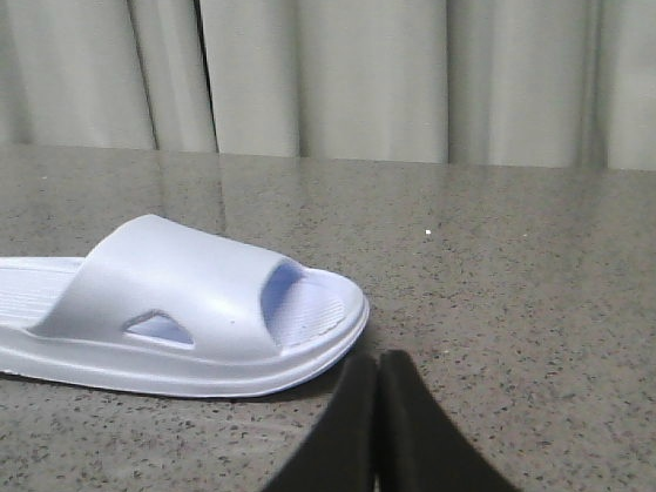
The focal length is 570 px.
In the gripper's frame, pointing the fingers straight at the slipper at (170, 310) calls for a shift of 9 cm to the left and 5 cm down.
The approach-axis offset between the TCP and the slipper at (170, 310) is 13 cm.
